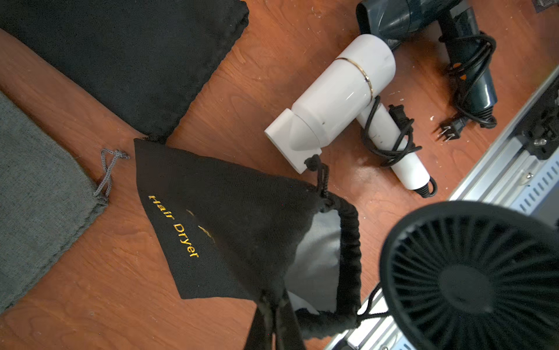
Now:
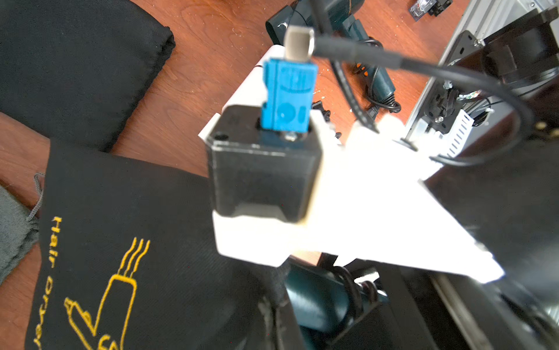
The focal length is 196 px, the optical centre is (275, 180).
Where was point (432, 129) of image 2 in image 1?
[526, 152]
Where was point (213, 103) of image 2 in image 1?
[279, 94]
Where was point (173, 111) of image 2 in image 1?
[237, 99]
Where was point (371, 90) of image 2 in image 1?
[464, 98]
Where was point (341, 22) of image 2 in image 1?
[448, 9]
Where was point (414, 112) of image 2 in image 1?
[507, 129]
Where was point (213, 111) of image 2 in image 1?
[279, 103]
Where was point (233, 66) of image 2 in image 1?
[306, 53]
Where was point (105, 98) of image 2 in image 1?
[172, 78]
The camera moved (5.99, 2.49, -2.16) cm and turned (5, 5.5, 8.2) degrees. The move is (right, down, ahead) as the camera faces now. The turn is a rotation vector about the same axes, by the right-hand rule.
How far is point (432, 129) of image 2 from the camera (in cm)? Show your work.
Match in image 1: (526, 152)
Lens distortion: small
Corrected for the turn = (526, 152) rotated by (-5, -5.5, -8.2) degrees = (474, 141)
Disparity in x = 474 - 432 = 42 px
Pixels from centre = 474 - 275 = 199 px
Depth = (focal length * move right - pixels from centre * move ahead) / disparity = (196 * 5.99 - 199 * (-2.16)) / 42 = (1174.04 - (-429.84)) / 42 = 1603.88 / 42 = 38.2 cm
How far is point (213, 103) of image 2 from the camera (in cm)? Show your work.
Match in image 1: (279, 94)
Lens distortion: small, but non-square pixels can throw off triangulation
Depth by eye ≈ 29.9 cm
